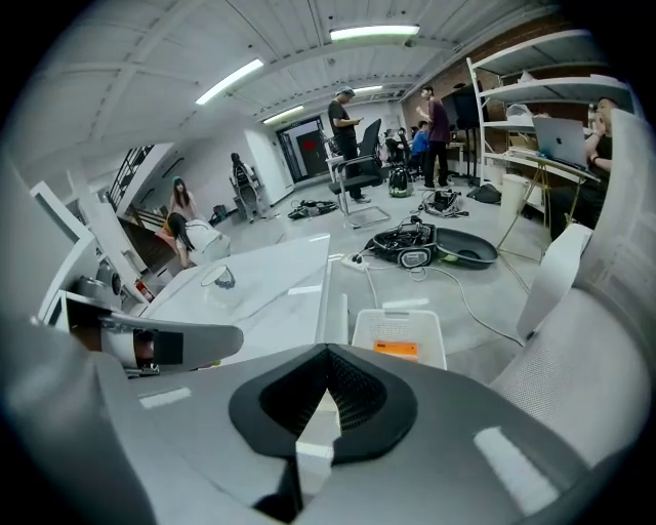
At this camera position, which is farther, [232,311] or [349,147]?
[349,147]

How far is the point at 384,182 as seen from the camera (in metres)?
3.142

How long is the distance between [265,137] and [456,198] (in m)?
5.569

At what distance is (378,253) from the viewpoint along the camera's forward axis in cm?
100.8

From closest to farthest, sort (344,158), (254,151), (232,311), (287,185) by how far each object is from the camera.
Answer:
(232,311), (344,158), (254,151), (287,185)

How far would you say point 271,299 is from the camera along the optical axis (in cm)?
34.6

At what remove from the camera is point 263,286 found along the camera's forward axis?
395 mm

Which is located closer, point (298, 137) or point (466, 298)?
point (466, 298)

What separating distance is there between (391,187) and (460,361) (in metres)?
2.248

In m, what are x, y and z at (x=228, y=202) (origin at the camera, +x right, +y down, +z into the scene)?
(-3.000, -1.926, 3.958)

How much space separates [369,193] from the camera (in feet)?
8.443

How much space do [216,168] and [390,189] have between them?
4535 mm

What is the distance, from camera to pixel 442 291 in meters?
0.687

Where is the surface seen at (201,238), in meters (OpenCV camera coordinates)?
(-1.266, -0.285, 1.277)

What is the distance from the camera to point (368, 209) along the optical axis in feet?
6.109

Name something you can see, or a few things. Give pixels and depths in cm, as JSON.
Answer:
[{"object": "basket", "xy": [401, 335], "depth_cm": 50.4}, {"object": "mug", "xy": [219, 276], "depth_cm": 30.6}]

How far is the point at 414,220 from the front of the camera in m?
0.946

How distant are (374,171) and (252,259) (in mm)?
1338
